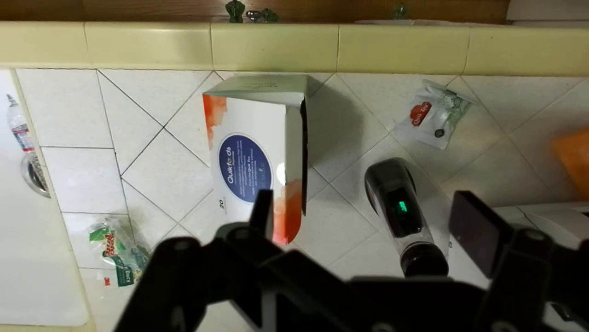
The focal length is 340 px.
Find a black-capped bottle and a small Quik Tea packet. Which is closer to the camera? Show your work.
Black-capped bottle: at (404, 216), depth ≈ 37.0 cm
Small Quik Tea packet: at (435, 115), depth ≈ 42.7 cm
Compare the depths: 37.0 < 42.7
Answer: black-capped bottle
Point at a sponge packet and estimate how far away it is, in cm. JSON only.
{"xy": [118, 253], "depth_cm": 51.2}
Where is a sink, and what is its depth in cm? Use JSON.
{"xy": [37, 258], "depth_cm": 56.8}
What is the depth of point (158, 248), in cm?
10.8
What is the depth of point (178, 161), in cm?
48.3
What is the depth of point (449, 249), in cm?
49.7
